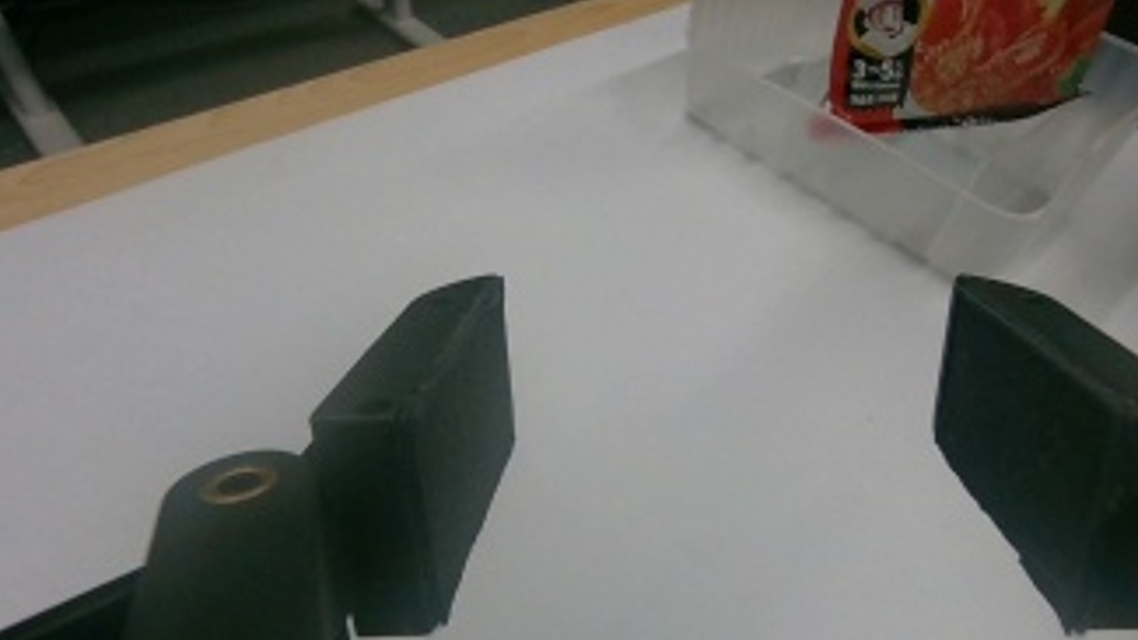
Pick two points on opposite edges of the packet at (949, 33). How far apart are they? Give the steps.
Physical span ≈ 13.0 cm
Edge pixels: (838, 33), (1101, 33)
Span in the image = 1101 - 838 = 263 px
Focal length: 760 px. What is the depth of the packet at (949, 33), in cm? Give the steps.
Distance from the camera = focal length × physical span / span in the image = 760 × 13.0 / 263 = 37.6 cm
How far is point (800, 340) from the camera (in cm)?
35.1
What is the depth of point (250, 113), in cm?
42.0
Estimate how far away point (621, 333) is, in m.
0.338
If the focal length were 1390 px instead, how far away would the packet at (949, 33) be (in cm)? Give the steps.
Distance from the camera = focal length × physical span / span in the image = 1390 × 13.0 / 263 = 68.7 cm
